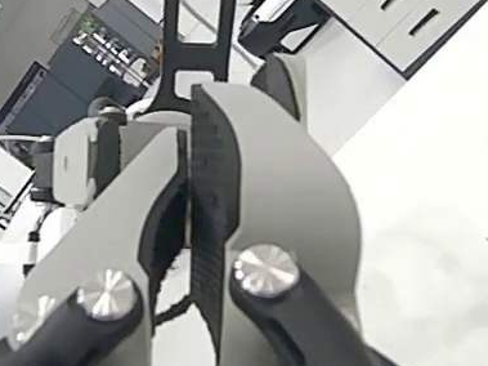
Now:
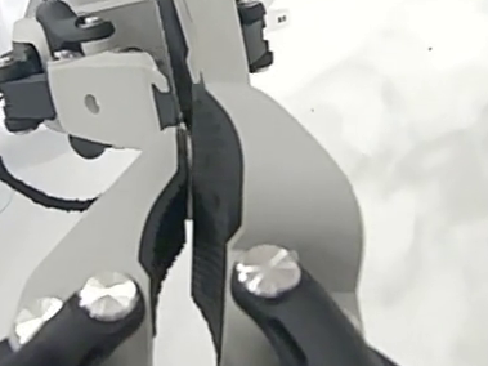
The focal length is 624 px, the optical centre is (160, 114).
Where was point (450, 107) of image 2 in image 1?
out of view
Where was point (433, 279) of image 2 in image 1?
out of view
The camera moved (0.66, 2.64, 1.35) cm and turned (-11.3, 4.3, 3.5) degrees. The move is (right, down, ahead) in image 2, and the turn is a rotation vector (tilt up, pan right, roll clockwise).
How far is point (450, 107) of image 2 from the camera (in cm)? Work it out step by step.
In image 1: out of view, so can't triangulate
Estimated depth ≈ 31.8 cm
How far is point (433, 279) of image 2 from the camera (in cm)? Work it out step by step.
In image 1: out of view, so can't triangulate
Estimated depth ≈ 26.8 cm
